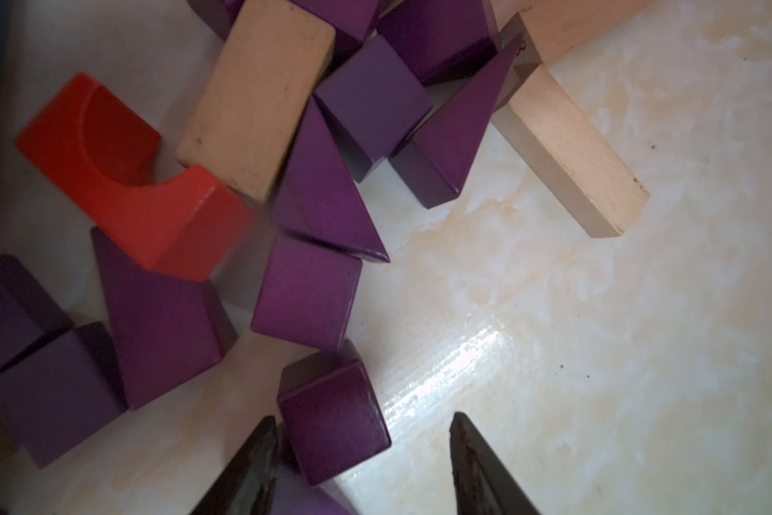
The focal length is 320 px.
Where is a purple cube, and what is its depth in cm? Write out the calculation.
Position in the image: (304, 304)
Edges: (262, 282), (351, 306)
Size in the image = √((351 - 262)² + (306 - 282)²) = 92 px
Actual size ≈ 2.9 cm
Distance from the camera = focal length · actual size / size in the image = 320 · 2.9 / 92 = 10.1 cm
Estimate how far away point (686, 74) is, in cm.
16.4
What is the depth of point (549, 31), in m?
0.133
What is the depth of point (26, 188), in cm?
11.1
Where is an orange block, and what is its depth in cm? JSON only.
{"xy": [176, 223], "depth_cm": 8.2}
